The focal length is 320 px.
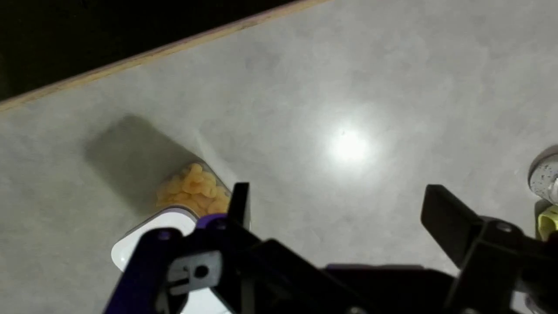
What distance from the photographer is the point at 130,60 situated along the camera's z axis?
42.8cm

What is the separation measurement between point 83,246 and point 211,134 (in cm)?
30.1

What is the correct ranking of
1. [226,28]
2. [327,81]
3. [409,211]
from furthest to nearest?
[409,211]
[327,81]
[226,28]

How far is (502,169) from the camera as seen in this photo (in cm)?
53.4

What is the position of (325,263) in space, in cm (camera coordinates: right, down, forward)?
(8.4, 19.2, 58.8)

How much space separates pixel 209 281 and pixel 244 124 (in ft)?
1.216

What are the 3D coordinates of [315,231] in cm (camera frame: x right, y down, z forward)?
(6.1, 12.8, 55.8)

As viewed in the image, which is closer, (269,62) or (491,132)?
(269,62)

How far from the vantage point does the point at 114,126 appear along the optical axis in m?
0.461

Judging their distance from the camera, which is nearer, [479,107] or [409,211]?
[479,107]

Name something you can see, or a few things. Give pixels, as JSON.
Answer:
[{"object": "lid", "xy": [134, 245]}]

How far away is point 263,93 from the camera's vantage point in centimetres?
45.7

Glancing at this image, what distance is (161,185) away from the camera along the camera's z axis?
1.642 feet

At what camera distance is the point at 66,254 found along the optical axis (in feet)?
1.786

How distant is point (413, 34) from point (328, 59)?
0.120 meters

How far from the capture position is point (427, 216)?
15.7cm

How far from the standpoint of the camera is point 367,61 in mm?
448

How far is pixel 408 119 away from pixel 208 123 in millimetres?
300
